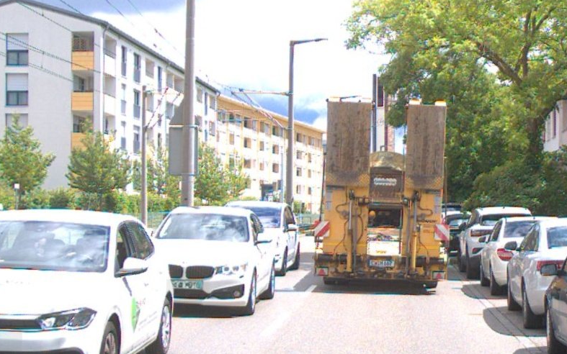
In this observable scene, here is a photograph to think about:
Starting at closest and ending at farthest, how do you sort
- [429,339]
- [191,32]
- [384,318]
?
1. [429,339]
2. [384,318]
3. [191,32]

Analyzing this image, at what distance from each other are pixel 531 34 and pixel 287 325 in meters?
16.8

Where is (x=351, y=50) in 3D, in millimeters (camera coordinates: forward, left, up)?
(31186, -1810, 3218)

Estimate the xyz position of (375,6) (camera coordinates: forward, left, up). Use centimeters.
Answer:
(3021, -239, 422)

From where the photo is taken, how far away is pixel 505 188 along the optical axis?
110 feet

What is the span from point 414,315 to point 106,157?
190 ft

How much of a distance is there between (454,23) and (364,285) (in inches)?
377

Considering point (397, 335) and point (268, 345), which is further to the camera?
point (397, 335)

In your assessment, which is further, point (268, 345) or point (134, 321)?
point (268, 345)

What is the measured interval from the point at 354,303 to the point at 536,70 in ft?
47.0

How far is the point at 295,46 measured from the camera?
60.5 metres

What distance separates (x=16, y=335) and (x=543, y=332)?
8372mm

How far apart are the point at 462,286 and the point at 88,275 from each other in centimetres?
1583

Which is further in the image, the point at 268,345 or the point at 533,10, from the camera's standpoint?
the point at 533,10

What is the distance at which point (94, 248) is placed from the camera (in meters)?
10.9

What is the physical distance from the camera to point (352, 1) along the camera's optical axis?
30046 mm

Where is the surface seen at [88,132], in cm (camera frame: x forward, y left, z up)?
(7518, 1226, 264)

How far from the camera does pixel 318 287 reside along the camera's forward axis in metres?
23.2

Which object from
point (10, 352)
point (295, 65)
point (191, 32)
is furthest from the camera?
point (295, 65)

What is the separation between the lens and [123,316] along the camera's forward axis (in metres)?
9.87

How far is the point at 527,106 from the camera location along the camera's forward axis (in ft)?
112

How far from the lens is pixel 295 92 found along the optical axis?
60.4m

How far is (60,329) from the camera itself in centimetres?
927
